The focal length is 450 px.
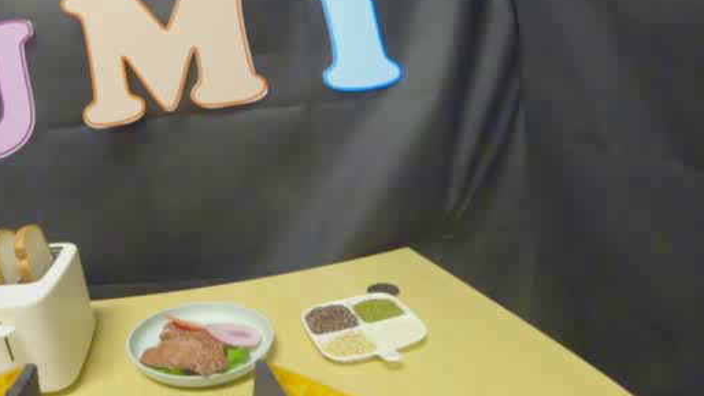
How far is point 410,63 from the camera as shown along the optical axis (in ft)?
2.949

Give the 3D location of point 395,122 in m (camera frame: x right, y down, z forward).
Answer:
(0.094, -0.168, 0.900)

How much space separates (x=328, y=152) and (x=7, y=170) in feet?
2.047

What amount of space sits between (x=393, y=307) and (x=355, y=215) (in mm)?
285

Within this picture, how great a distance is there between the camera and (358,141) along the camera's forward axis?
2.936 feet

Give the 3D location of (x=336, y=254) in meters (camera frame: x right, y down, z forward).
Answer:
(-0.029, 0.127, 0.901)

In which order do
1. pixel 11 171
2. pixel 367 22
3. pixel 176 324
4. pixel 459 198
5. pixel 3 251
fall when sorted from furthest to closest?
pixel 459 198, pixel 367 22, pixel 11 171, pixel 176 324, pixel 3 251

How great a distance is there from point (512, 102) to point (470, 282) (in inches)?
18.26

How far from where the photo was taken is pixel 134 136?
0.731m

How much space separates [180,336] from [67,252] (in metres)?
0.202

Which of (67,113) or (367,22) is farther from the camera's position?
(367,22)

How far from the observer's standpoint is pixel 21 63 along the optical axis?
24.12 inches

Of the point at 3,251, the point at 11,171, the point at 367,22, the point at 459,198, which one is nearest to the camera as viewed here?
the point at 3,251

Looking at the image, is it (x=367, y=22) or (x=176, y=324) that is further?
(x=367, y=22)

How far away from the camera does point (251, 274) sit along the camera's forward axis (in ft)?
2.858

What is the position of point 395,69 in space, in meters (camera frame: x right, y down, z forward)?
(0.106, -0.293, 0.895)

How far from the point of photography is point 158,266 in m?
0.796

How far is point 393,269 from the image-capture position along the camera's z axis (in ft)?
2.741

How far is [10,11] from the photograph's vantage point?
579 mm

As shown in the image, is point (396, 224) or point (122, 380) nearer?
point (122, 380)

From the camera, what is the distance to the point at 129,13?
2.220 feet

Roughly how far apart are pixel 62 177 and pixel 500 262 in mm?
972

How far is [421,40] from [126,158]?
0.661 meters
